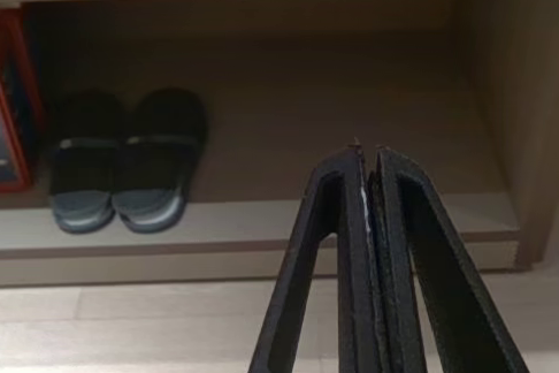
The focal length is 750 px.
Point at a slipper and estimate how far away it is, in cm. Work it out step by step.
Pixel: (168, 119)
Endpoints: (122, 149), (194, 171)
Size in the image = √((194 − 122)² + (171 − 149)²) = 75 px
Actual size ≈ 10.2 cm
Distance = focal length × actual size ÷ size in the image = 750 × 10.2 ÷ 75 = 102.0 cm
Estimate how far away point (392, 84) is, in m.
1.169
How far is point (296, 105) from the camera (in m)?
1.135
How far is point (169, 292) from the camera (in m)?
0.968
